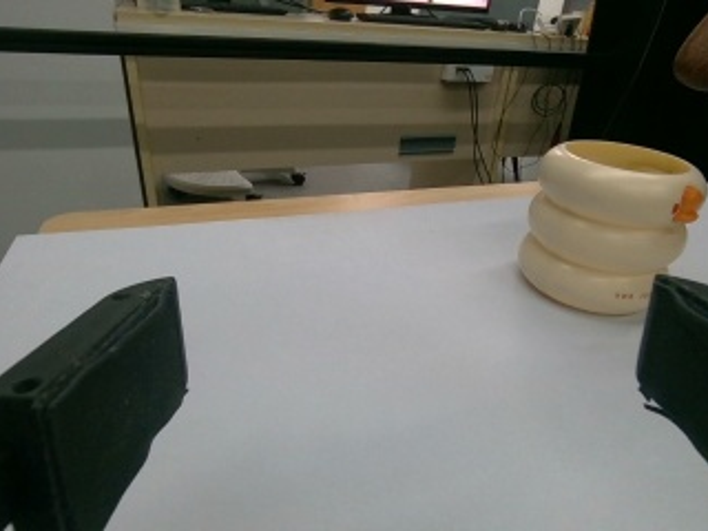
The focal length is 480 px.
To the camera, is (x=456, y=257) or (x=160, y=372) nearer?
(x=160, y=372)

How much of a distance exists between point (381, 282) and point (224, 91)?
116.5 cm

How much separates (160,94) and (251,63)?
25.6cm

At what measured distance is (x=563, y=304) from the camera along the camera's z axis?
1.093 feet

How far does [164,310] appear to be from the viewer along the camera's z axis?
8.1 cm

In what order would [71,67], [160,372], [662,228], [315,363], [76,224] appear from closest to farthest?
[160,372], [315,363], [662,228], [76,224], [71,67]

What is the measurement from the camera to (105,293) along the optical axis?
315 millimetres

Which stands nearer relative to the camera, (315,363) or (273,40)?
(315,363)

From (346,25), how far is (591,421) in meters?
1.35

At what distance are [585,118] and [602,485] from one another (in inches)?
57.45

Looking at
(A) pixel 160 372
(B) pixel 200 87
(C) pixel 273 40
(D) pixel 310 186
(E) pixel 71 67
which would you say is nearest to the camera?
(A) pixel 160 372

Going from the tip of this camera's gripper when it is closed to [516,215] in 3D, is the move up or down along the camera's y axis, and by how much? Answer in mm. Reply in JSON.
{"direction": "up", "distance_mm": 57}

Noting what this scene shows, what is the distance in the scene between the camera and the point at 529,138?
1715 mm

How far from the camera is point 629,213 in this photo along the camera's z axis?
0.941ft

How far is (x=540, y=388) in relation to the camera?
259 mm

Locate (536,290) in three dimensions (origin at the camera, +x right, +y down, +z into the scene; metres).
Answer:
(0.134, 0.019, 0.350)

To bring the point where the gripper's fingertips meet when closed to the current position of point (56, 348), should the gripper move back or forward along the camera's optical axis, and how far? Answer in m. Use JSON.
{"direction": "back", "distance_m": 0.048}

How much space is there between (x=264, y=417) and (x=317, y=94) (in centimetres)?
132.8

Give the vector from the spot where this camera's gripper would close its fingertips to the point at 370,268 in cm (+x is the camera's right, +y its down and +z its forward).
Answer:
(0.2, -0.5, 25.3)

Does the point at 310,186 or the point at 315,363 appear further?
the point at 310,186

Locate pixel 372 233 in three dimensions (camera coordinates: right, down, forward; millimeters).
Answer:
(17, -28, 422)

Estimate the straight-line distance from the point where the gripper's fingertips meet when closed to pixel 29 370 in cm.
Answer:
7.4

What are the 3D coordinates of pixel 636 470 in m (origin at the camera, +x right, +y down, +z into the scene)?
(0.128, 0.093, 0.214)

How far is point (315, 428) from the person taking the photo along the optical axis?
22.7 centimetres

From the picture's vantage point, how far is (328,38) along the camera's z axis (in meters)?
1.29

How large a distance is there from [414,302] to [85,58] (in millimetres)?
1203

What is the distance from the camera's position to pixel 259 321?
0.977 feet
